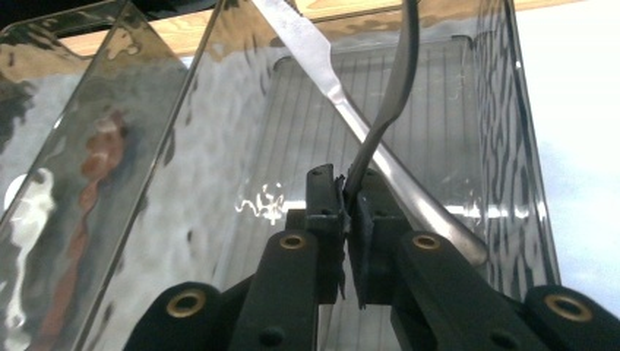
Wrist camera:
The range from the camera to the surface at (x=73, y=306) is 20 cm.
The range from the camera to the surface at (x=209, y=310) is 6 cm.
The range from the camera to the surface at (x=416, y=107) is 20 cm.
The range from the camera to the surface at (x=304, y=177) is 21 cm.
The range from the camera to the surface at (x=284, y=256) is 7 cm.
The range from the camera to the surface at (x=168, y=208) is 16 cm.
